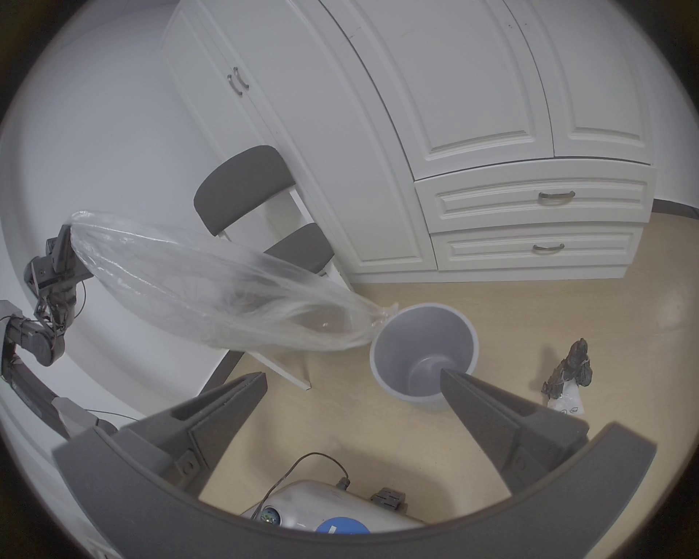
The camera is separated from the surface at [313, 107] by 17.3 inches.
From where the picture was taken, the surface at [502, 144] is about 12.5 inches away.
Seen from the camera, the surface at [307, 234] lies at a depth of 23.3 inches.
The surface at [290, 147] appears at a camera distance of 22.5 inches.
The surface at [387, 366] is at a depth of 17.5 inches.
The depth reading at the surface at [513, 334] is 18.1 inches.
